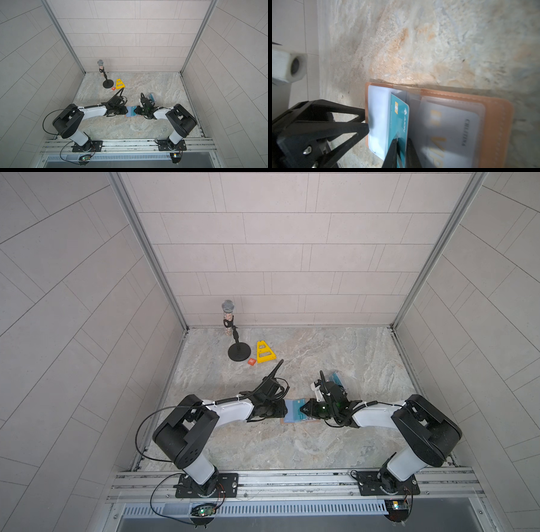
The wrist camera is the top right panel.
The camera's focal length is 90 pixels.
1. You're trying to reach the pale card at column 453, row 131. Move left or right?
right
